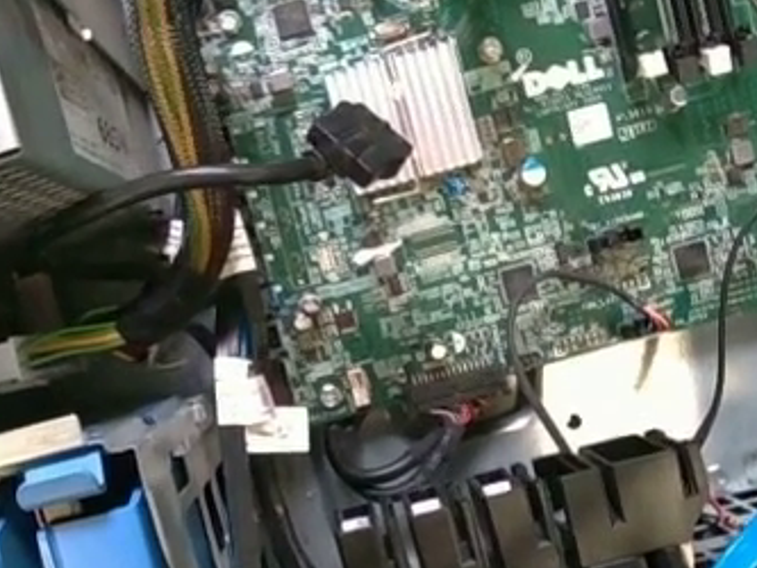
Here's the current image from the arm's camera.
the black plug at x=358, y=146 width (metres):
0.024
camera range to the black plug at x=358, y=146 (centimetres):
23.8
